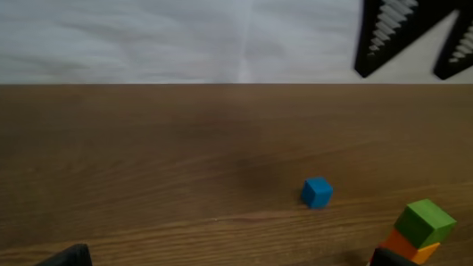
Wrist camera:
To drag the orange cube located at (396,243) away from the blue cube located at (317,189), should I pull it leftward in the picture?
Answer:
no
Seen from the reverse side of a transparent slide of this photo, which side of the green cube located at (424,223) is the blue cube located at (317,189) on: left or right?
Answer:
right
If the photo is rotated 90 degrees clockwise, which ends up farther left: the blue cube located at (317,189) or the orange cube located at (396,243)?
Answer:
the orange cube
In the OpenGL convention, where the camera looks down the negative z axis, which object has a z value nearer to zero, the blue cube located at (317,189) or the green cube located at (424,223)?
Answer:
the green cube
